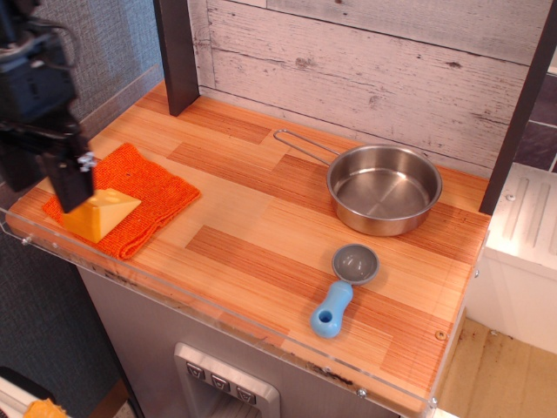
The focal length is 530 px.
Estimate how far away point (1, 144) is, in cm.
35.9
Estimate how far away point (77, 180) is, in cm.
35.0
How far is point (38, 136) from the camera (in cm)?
34.6
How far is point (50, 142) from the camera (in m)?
0.339
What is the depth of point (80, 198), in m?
0.356
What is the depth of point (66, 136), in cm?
31.2
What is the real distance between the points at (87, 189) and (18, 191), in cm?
6.1
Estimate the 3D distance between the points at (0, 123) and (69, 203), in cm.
6.4
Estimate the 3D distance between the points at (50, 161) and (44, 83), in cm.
5.0
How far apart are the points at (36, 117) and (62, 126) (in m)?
0.026
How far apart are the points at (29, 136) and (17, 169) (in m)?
0.041
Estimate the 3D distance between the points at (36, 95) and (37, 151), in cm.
3.7
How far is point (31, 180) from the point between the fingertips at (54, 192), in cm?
2.7
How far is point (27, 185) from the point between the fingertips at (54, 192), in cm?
2.7
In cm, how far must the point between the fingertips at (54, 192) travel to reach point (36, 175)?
2.8
